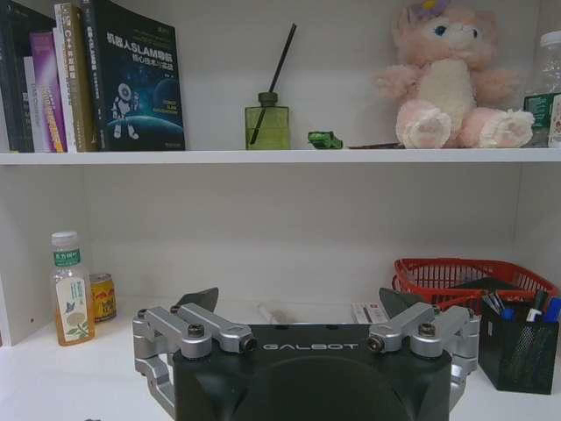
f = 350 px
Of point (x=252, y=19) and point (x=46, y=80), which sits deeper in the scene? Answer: Point (x=252, y=19)
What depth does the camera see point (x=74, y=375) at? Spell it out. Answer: Fifty-three centimetres
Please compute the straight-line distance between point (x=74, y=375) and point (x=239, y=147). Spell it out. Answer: Forty-three centimetres
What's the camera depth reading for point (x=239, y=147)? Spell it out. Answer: Fifty-two centimetres
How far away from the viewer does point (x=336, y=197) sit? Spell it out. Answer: Seventy-five centimetres
